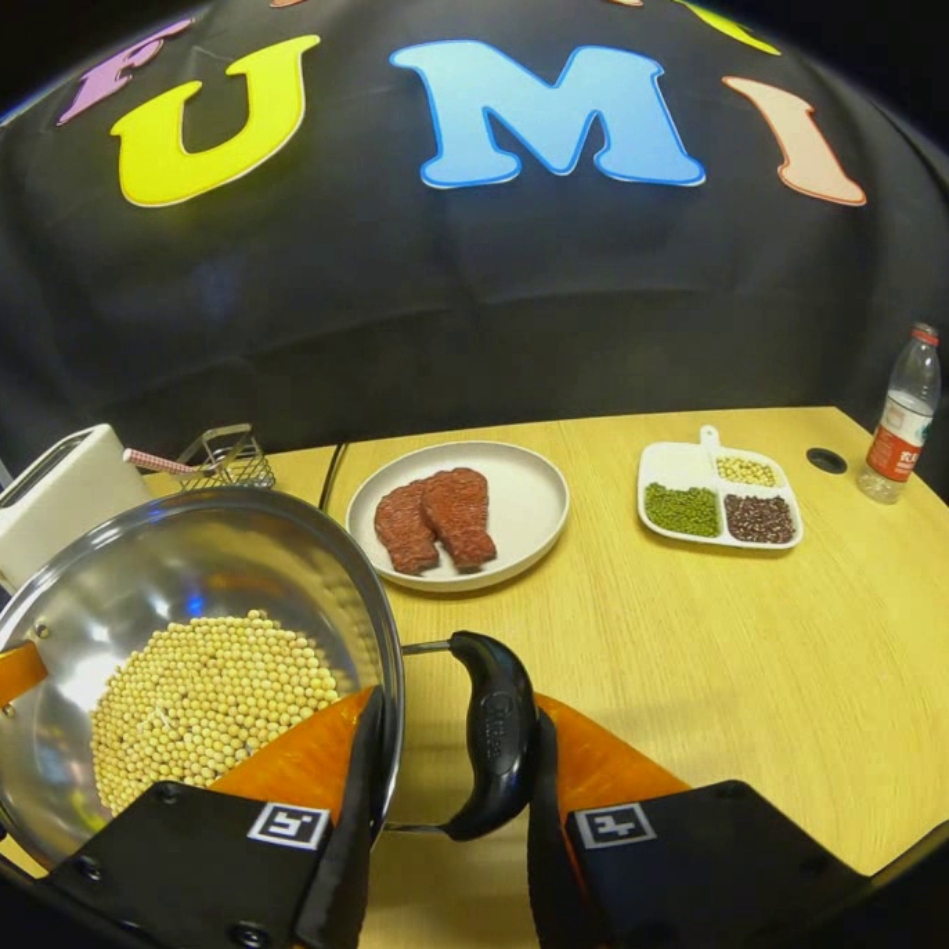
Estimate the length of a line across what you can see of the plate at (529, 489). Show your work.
Real span ≈ 20.6 cm
Opposite edges: (346, 516), (565, 516)
Span in pixels = 565 − 346 = 219 px
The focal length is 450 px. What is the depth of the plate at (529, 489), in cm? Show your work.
Distance = focal length × real span / span in pixels = 450 × 20.6 / 219 = 42.3 cm
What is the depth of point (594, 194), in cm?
38.0
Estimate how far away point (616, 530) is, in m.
0.39
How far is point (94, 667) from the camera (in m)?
0.20
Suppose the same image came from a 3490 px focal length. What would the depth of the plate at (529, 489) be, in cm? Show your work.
Distance = focal length × real span / span in pixels = 3490 × 20.6 / 219 = 328.3 cm
